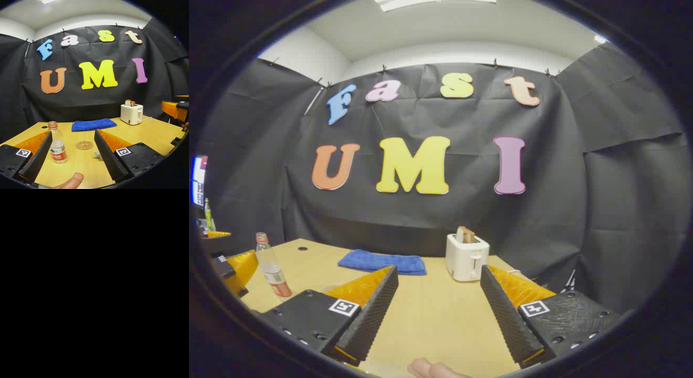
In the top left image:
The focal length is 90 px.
Check which of the point at (x=22, y=133) and the point at (x=128, y=92) is farther from the camera. Return JSON.
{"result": "point at (x=128, y=92)"}

Check which of the point at (x=119, y=80) and the point at (x=126, y=117) is farther from the camera. Return JSON.
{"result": "point at (x=119, y=80)"}

Check which of the point at (x=31, y=39) and the point at (x=3, y=111) is farther from the camera. Return JSON.
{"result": "point at (x=31, y=39)"}

What's the as-the-crow-flies distance from the point at (x=77, y=109) to the point at (x=31, y=39), in inches? Return JSON.
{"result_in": 54.1}

Distance of the point at (x=119, y=80) relative to the point at (x=126, y=117), in inches? Return JSON.
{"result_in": 14.8}

How far back from the lens is the point at (x=77, y=109), in inches? Return JSON.
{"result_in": 28.4}

